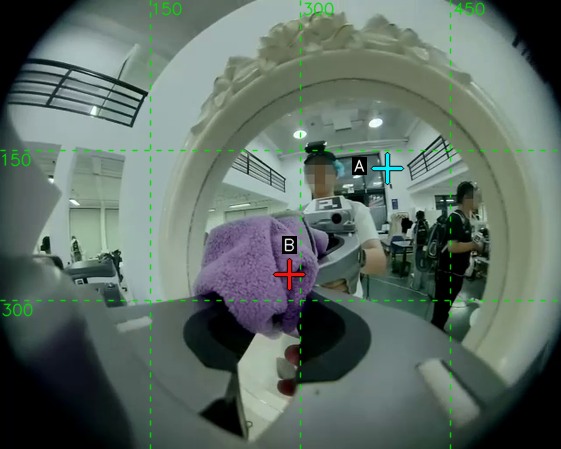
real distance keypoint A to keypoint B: 702.3 centimetres
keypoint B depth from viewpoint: 6.1 centimetres
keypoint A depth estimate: 469.8 centimetres
